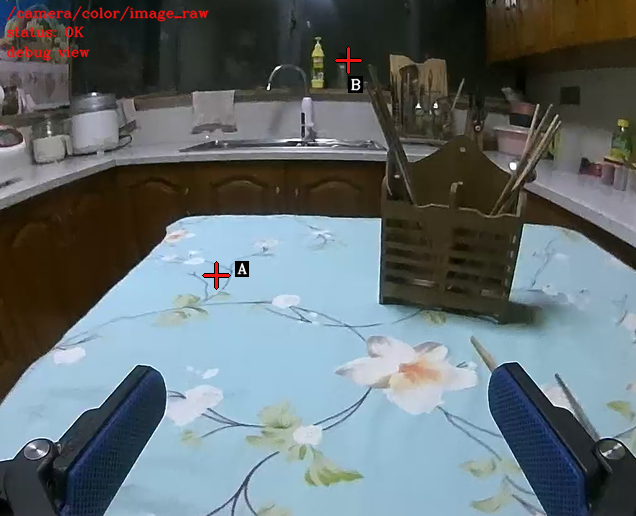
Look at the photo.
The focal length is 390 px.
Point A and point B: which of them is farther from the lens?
Farther: point B
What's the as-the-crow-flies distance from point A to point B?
Close to 69.3 in.
